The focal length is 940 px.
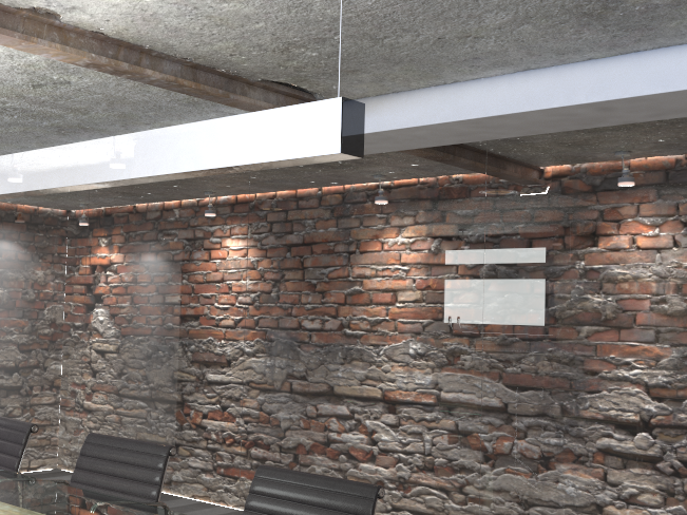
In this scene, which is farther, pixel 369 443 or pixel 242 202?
pixel 242 202

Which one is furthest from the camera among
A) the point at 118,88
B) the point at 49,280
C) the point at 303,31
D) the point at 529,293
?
the point at 49,280

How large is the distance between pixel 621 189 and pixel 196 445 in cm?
278

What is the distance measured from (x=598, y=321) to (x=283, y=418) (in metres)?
1.79

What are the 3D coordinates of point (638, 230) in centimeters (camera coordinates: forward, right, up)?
(383, 117, 11)

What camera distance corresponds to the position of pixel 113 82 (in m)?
3.41

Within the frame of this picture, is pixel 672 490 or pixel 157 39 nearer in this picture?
pixel 157 39

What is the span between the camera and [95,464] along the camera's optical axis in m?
3.45

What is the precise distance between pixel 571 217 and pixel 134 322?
2890 mm

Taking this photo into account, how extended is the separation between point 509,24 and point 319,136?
1052 millimetres

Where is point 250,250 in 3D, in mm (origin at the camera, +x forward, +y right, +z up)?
(5154, -515, 38)

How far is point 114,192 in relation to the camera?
5943 mm

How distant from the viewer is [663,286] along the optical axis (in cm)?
376

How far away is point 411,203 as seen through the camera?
178 inches

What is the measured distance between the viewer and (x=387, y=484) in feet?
14.7

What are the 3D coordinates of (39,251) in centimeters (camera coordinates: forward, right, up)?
(642, -213, 4)

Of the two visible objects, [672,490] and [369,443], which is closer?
[672,490]

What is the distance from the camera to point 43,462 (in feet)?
20.4

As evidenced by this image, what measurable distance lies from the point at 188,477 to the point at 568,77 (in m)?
3.33

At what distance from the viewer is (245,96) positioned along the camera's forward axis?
130 inches

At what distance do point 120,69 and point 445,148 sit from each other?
192 cm

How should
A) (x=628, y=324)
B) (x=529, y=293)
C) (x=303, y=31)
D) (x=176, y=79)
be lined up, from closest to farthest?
(x=303, y=31)
(x=176, y=79)
(x=628, y=324)
(x=529, y=293)

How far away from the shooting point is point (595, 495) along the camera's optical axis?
386 centimetres
